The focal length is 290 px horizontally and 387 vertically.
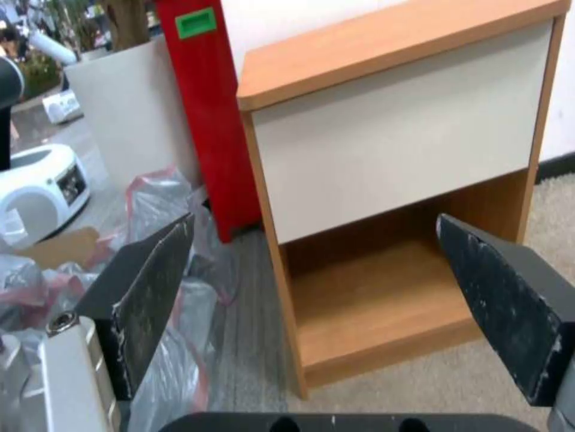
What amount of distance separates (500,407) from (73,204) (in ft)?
5.419

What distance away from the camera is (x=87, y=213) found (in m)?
1.427

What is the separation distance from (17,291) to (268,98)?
0.433 metres

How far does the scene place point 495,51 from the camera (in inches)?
13.24

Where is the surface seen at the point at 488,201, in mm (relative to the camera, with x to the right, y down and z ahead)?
(351, -16, 508)

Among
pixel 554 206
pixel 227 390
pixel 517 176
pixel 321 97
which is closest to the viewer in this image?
pixel 321 97

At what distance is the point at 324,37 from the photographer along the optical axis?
48.9 cm

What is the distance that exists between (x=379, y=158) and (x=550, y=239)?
609 mm

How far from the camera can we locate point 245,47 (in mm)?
623

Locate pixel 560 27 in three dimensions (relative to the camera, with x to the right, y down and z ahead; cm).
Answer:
(31.2, -15.9, 33.4)

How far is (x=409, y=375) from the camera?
53.9cm

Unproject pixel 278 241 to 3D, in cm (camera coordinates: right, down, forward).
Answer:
(-1.1, 2.9, 41.9)

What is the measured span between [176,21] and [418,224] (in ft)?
2.306

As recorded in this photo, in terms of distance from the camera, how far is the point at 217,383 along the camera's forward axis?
0.629m

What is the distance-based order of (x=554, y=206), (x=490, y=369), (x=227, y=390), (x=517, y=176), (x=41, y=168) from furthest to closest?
(x=41, y=168), (x=554, y=206), (x=227, y=390), (x=490, y=369), (x=517, y=176)

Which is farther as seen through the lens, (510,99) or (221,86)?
(221,86)

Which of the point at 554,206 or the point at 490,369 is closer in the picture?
the point at 490,369

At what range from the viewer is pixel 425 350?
0.548m

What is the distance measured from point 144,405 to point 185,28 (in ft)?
2.127

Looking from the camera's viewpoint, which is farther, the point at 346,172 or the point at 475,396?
the point at 475,396

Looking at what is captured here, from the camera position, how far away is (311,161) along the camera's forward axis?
0.374 meters

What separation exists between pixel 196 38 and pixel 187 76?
7.5 cm

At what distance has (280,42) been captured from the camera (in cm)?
57.5
